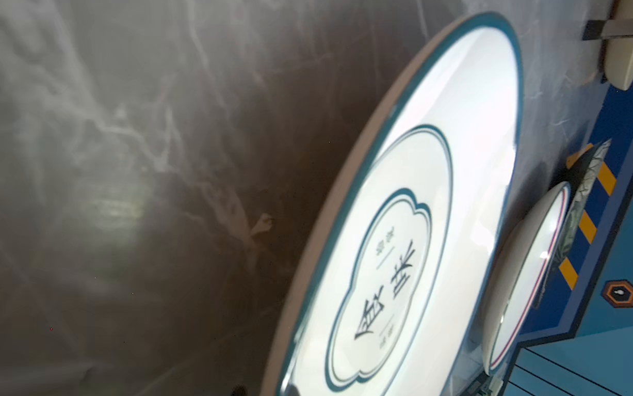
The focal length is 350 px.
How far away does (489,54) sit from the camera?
0.139m

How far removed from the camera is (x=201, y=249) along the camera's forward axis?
8.3 centimetres

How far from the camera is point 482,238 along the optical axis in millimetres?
224

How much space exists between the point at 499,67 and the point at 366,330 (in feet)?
0.366

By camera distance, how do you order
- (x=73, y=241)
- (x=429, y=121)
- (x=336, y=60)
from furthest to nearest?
1. (x=429, y=121)
2. (x=336, y=60)
3. (x=73, y=241)

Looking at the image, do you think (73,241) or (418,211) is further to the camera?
(418,211)

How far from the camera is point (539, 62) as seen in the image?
0.901ft

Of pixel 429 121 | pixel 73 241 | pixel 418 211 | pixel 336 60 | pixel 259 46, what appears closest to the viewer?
pixel 73 241

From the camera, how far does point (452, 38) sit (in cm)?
10.4

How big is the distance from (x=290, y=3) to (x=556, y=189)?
350 millimetres

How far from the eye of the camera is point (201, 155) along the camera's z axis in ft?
0.249

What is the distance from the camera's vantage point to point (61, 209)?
5.6 cm

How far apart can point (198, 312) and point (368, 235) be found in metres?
0.066

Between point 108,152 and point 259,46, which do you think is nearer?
point 108,152

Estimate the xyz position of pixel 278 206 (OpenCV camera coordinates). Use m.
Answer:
(-0.012, 0.002, 0.101)

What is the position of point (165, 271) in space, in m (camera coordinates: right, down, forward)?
(-0.036, 0.016, 0.076)

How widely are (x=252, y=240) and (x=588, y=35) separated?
39.7cm

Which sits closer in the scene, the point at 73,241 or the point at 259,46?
the point at 73,241

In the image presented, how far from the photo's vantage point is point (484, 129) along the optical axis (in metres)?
0.172

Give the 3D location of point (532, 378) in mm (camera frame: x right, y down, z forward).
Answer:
(406, 325, 731)

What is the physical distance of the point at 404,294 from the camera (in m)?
0.174

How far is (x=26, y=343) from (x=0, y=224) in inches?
0.89

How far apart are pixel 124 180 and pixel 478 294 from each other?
0.236 metres
